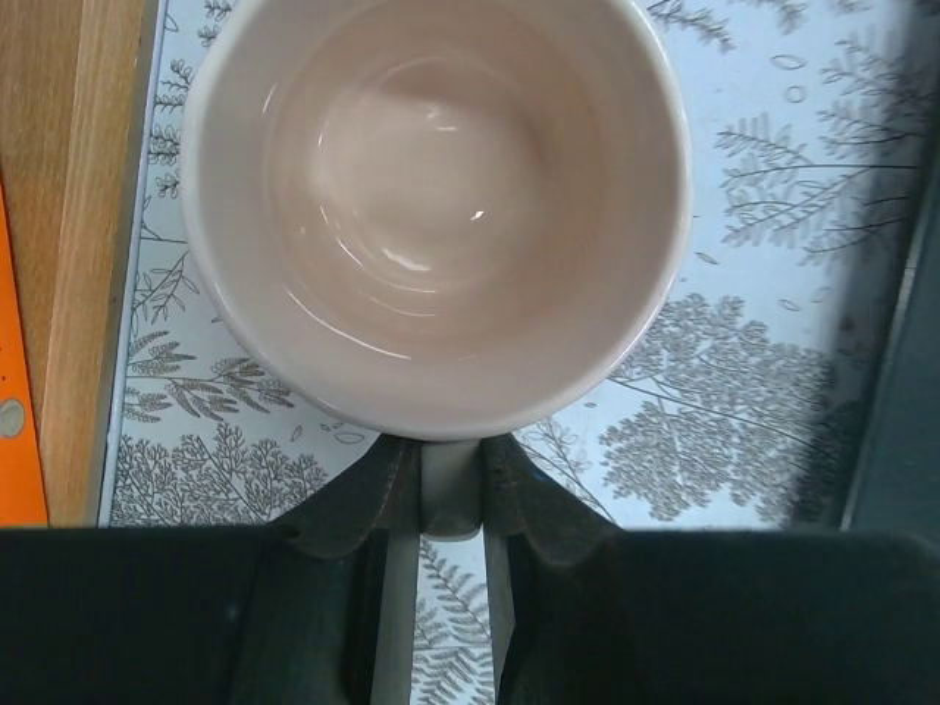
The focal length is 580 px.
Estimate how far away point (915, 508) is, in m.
0.225
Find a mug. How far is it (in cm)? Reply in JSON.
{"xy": [435, 199], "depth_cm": 14.2}
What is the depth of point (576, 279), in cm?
12.5
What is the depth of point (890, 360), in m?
0.192
